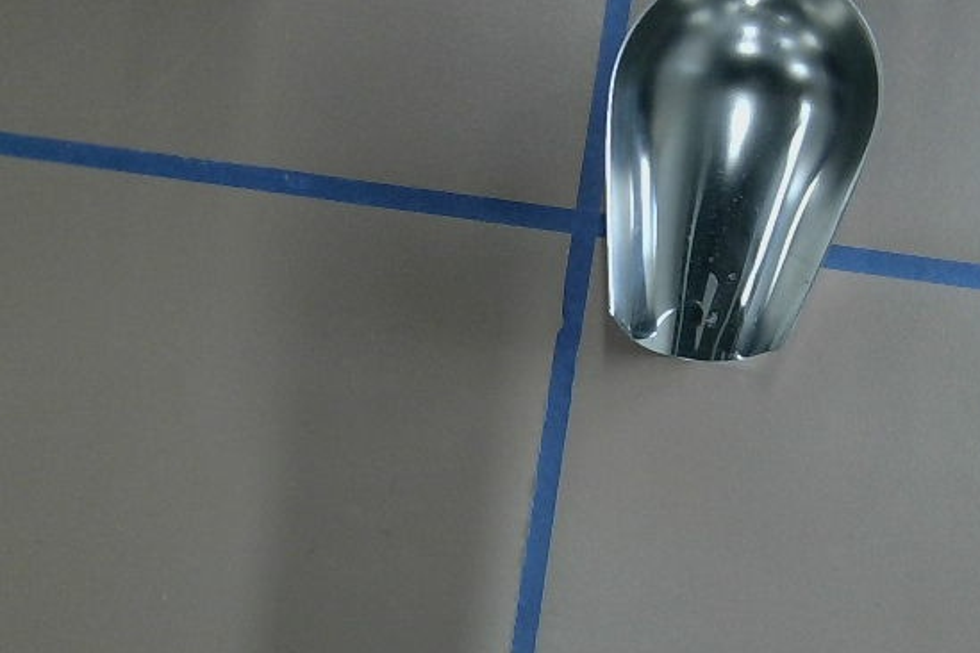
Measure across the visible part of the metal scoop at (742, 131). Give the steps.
Physical size ≈ 9.8 cm
Edge pixels: (606, 131), (872, 131)
Apparent size = 872 - 606 = 266 px
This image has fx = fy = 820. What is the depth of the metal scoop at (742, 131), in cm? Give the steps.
Distance from the camera = focal length · physical size / apparent size = 820 · 9.8 / 266 = 30.2 cm
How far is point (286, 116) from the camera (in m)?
0.35
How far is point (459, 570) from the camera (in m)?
0.35
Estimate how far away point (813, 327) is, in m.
0.34
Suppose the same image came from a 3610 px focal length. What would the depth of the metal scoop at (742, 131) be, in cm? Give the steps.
Distance from the camera = focal length · physical size / apparent size = 3610 · 9.8 / 266 = 133.0 cm
